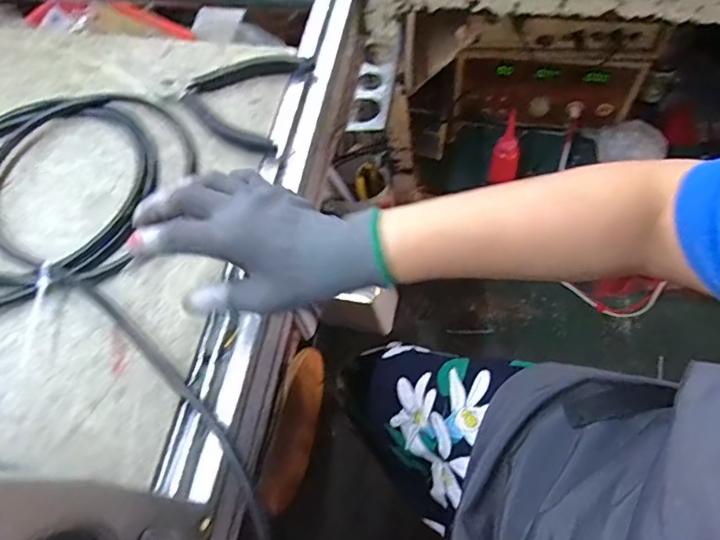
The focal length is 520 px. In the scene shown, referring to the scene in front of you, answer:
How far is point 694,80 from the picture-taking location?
883 mm

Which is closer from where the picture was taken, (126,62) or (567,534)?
(567,534)

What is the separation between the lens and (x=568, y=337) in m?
1.125

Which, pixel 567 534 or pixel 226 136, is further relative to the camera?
pixel 226 136

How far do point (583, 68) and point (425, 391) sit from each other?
0.656 meters

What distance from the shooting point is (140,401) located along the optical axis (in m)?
0.405

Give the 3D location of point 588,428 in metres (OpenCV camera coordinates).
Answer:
(0.192, 0.134, 0.425)

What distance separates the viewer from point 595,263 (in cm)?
33.3

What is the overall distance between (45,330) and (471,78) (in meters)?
0.797

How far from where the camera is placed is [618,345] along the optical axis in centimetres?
110.5

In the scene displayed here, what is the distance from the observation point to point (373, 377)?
629 mm

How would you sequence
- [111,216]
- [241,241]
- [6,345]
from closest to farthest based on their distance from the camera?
[241,241]
[6,345]
[111,216]

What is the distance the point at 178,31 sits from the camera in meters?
0.836

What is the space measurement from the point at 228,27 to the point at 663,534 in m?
0.986

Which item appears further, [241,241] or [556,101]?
[556,101]

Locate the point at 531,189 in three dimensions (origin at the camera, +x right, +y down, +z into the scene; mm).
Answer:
(115, -54, 342)

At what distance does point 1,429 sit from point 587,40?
2.898 ft

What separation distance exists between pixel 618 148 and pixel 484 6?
0.412m

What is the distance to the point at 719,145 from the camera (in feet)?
3.060

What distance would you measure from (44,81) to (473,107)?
68.1 cm

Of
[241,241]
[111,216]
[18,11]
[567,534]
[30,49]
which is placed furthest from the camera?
[18,11]

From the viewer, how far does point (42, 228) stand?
1.596 feet

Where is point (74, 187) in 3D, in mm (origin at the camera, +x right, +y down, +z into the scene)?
(-263, -77, 509)
